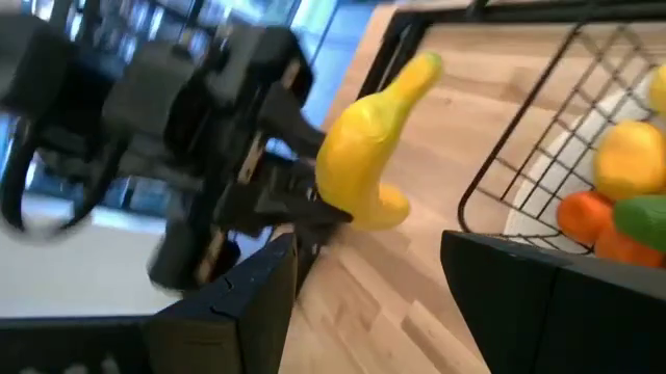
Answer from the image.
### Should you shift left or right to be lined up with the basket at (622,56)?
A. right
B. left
A

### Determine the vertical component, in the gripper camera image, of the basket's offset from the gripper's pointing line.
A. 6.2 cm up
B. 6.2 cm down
A

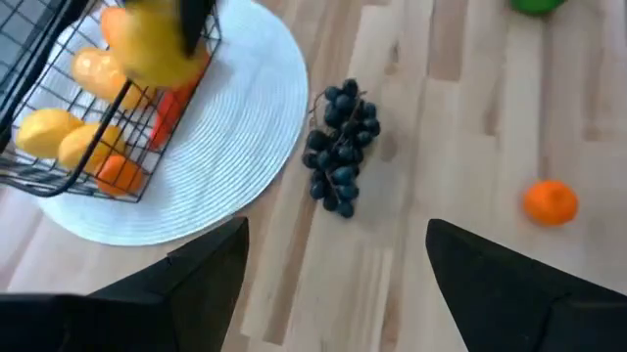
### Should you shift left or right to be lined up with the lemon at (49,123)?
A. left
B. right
A

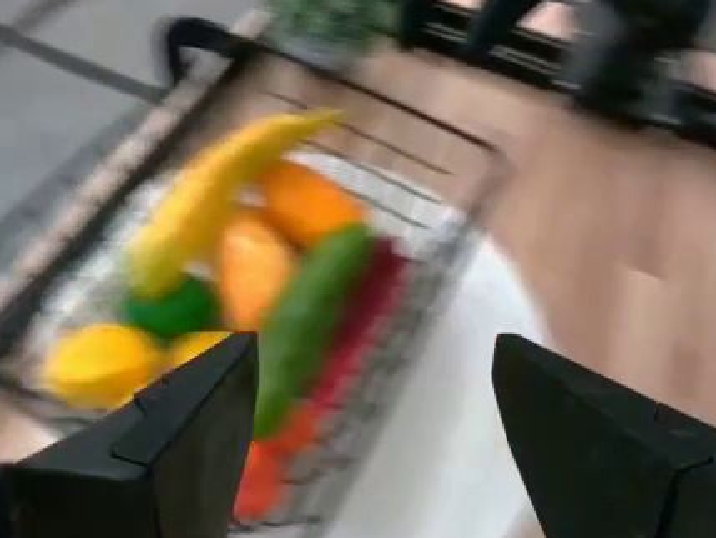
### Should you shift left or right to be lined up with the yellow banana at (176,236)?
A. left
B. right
A

